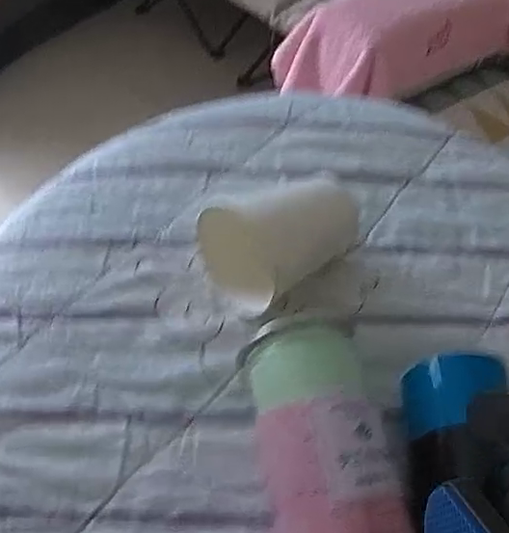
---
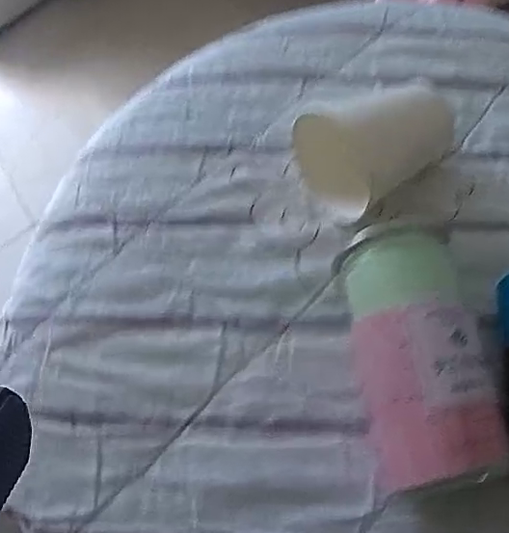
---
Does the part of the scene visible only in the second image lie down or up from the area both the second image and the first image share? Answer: down
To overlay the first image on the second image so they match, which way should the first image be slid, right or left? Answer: right
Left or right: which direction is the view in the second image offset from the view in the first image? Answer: left
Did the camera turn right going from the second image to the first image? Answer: yes
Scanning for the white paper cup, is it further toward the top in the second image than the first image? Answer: yes
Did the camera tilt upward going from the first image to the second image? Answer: no
